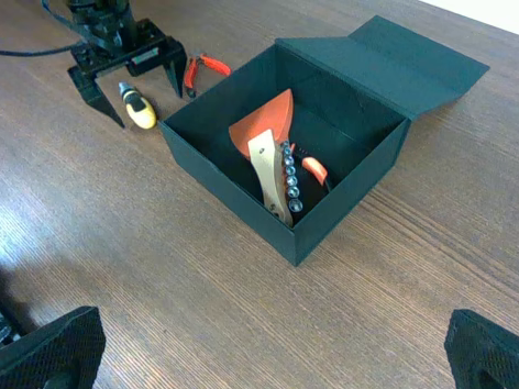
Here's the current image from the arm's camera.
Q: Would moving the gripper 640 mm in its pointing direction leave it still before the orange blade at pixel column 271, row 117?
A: Nope
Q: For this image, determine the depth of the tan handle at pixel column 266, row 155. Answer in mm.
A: 407 mm
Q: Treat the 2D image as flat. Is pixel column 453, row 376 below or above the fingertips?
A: Below
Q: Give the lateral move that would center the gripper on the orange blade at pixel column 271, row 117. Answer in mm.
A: 6 mm to the left
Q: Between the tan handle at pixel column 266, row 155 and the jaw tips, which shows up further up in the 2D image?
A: The tan handle at pixel column 266, row 155
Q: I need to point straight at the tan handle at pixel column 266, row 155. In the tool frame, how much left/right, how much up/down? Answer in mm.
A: 11 mm to the left and 55 mm down
